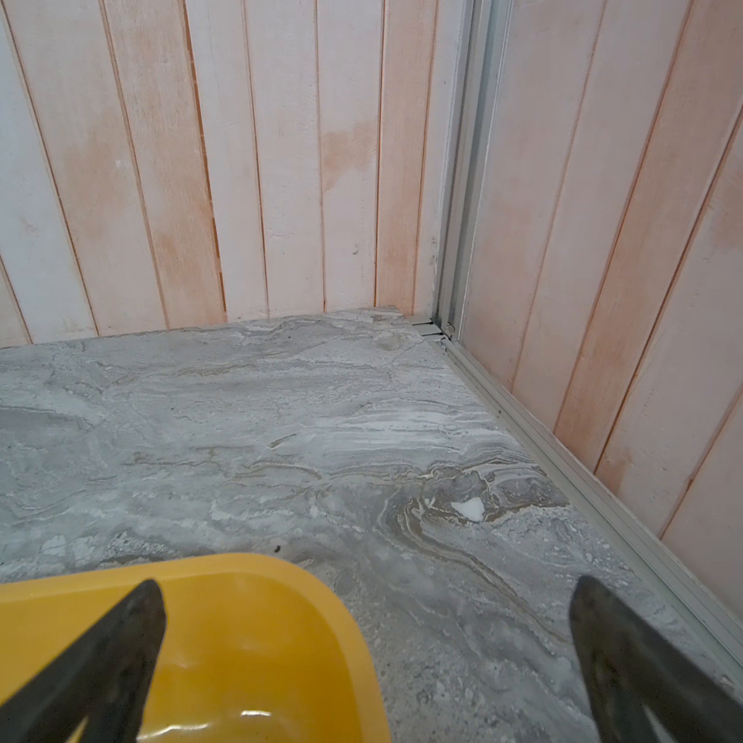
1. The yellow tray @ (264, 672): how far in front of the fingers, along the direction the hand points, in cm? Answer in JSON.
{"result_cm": 3.5}
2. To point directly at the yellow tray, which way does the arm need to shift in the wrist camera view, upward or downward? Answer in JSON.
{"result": "down"}
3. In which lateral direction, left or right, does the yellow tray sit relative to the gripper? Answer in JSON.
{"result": "left"}
